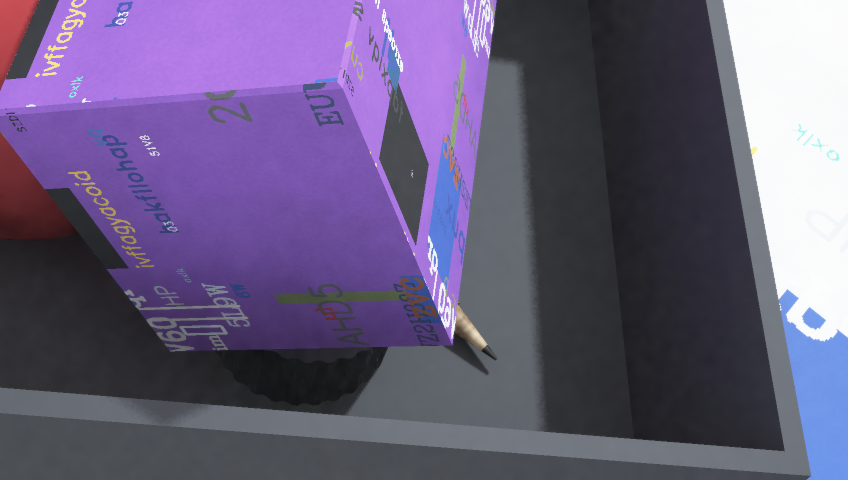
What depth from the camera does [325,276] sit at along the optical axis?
23.2cm

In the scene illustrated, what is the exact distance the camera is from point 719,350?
265 millimetres

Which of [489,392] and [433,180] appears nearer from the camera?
[433,180]

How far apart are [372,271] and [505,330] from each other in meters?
0.10

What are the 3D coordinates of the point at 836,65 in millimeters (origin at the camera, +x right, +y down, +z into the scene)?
(135, -57, 401)

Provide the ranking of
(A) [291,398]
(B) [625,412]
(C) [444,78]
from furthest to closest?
(B) [625,412] → (A) [291,398] → (C) [444,78]

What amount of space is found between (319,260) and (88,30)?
0.190ft

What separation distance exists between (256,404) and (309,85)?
0.401 feet

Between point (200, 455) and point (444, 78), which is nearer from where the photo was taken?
point (200, 455)

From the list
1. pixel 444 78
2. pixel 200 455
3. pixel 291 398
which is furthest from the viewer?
pixel 291 398

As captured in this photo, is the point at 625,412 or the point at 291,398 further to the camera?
the point at 625,412

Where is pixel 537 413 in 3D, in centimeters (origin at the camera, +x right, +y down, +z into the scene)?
(2.8, 4.3, 30.7)

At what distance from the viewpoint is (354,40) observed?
195mm

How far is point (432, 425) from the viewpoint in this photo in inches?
8.64

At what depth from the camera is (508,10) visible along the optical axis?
379 millimetres

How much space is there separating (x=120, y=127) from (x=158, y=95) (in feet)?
0.04

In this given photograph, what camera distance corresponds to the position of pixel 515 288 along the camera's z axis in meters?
0.33

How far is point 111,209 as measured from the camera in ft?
0.73

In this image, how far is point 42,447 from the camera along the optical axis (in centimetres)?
21.6

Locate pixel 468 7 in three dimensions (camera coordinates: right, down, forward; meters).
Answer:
(0.010, -0.052, 0.274)

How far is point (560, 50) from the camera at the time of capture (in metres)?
0.37

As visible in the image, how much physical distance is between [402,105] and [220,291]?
0.178ft

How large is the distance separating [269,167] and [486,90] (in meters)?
0.16
